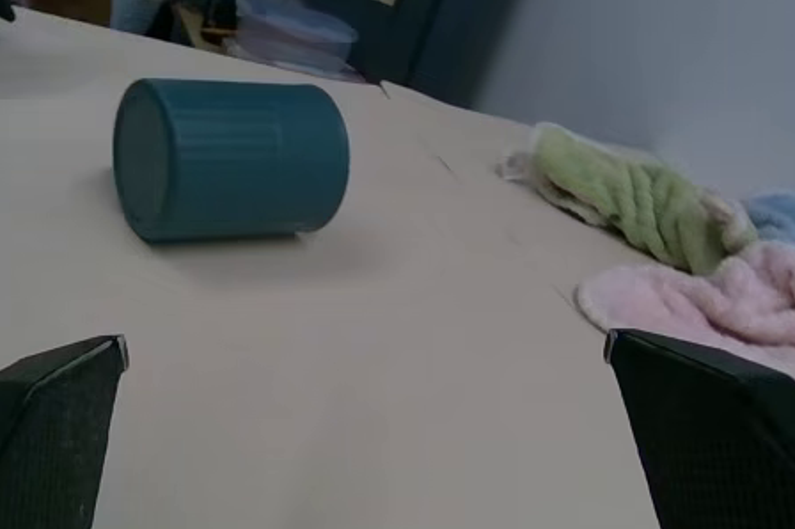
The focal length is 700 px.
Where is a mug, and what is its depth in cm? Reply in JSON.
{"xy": [231, 162], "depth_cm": 31.8}
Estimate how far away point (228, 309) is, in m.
0.315
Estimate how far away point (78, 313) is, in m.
0.280
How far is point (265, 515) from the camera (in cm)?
22.2
